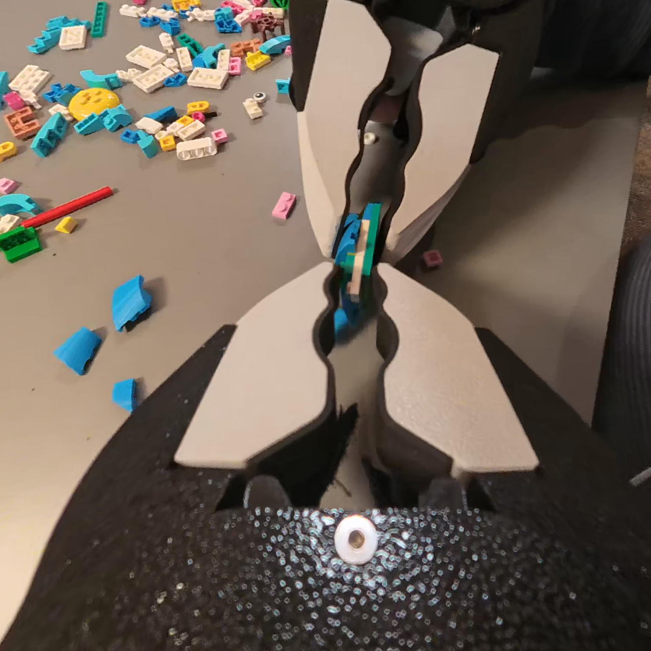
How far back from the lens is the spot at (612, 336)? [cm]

The depth is 18.1 centimeters.

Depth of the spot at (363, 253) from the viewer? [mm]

132 millimeters from the camera.

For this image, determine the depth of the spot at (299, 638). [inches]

Estimated at 1.8 inches.

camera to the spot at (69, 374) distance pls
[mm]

Roughly 175 millimeters.

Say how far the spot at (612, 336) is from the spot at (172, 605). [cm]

Looks like 22.1 centimeters.

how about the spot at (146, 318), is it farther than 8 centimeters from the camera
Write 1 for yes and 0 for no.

1

